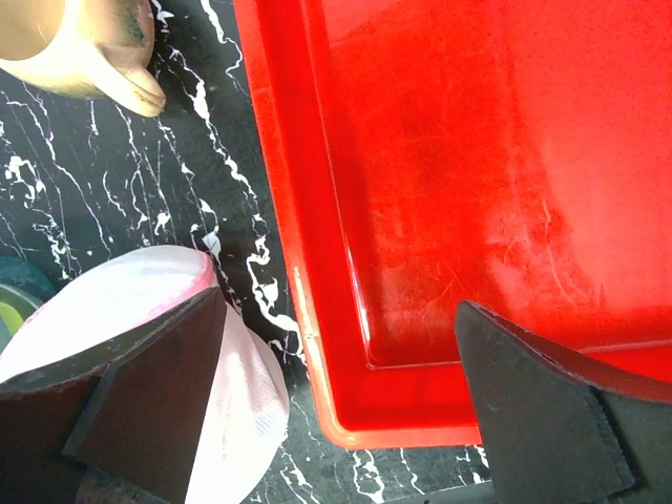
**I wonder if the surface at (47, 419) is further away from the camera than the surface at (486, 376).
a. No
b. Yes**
a

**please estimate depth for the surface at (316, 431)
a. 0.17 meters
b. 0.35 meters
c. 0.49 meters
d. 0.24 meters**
b

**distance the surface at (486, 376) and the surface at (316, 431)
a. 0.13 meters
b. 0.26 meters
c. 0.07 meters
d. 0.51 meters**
b

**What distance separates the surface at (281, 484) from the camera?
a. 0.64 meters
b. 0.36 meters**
b

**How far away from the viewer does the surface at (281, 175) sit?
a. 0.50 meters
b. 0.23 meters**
b

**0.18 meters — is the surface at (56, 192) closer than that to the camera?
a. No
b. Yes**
a

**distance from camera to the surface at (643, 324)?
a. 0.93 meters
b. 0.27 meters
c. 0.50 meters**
b

